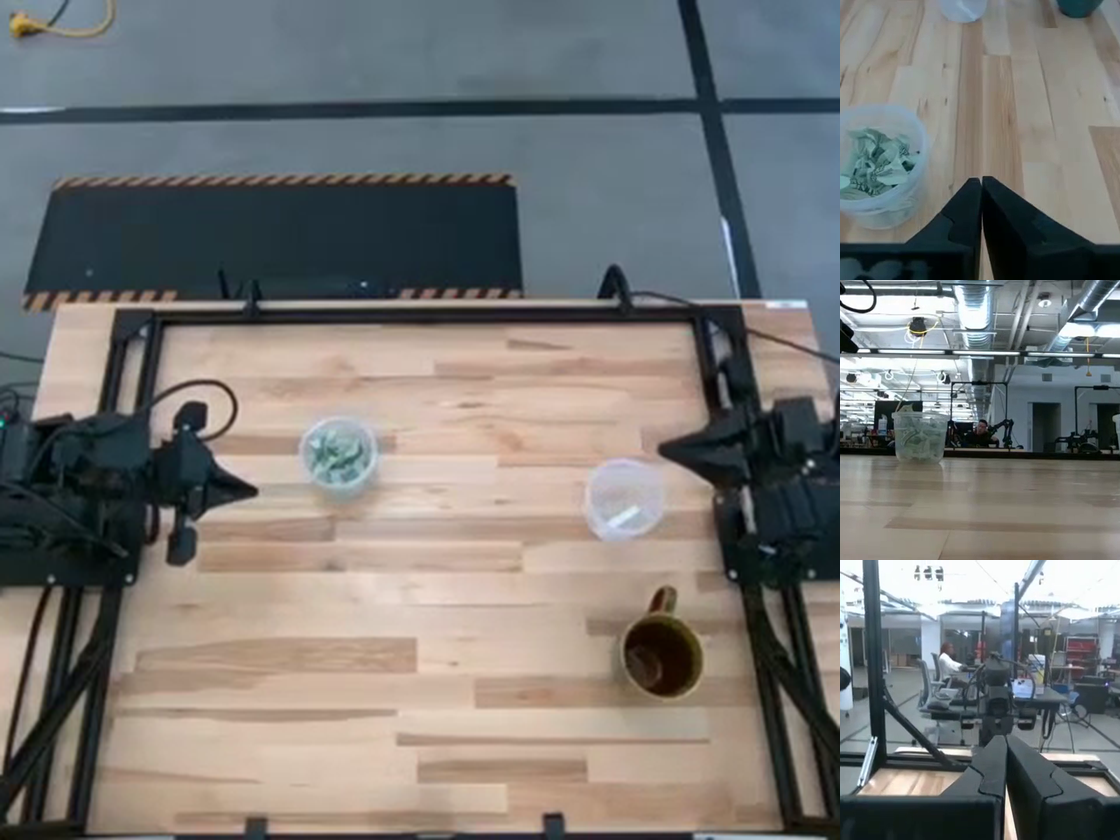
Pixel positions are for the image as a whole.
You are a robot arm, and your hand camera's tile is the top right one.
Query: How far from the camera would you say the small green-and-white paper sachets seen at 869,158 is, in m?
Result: It's roughly 0.249 meters from the lens.
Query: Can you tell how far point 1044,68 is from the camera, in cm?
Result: 43.6 centimeters.
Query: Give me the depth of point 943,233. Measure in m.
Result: Close to 0.062 meters.
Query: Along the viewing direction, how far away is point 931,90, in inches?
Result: Depth: 15.7 inches.
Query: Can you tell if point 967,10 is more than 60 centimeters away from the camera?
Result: no
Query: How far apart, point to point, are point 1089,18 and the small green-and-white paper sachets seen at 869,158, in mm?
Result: It comes to 471 millimeters.
